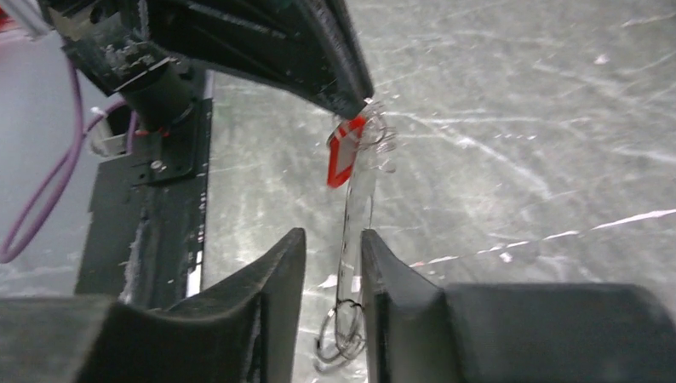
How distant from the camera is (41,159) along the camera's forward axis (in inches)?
17.32

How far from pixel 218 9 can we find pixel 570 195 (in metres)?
0.312

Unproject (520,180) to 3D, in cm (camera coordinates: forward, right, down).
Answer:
(32.5, 16.4, -0.9)

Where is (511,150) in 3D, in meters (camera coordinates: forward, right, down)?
(0.343, 0.164, -0.039)

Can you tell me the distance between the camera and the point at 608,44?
394 mm

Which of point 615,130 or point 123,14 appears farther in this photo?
point 615,130

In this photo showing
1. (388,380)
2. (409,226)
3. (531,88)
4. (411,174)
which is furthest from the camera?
(531,88)

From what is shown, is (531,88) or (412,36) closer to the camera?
(531,88)

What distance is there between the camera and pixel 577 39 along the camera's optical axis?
1.330 feet

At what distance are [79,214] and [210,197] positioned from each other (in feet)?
0.459

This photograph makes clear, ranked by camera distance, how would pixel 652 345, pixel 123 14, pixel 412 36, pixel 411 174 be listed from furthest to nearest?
pixel 412 36 > pixel 411 174 > pixel 123 14 > pixel 652 345

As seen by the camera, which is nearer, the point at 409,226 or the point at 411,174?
the point at 409,226

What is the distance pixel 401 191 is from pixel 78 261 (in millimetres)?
311

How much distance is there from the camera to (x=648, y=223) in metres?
0.287

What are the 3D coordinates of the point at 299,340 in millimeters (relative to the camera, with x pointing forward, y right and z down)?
(286, -30, 115)

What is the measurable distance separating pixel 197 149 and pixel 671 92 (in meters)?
0.485

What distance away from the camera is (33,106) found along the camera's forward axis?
50.0 cm

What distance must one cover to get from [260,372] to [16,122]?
0.590m

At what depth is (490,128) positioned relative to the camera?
1.185 ft

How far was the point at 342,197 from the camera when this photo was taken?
347 millimetres

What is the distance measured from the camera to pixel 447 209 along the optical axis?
1.058 ft

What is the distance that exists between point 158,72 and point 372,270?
0.365 m

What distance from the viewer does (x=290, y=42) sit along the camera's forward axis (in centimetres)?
12.5
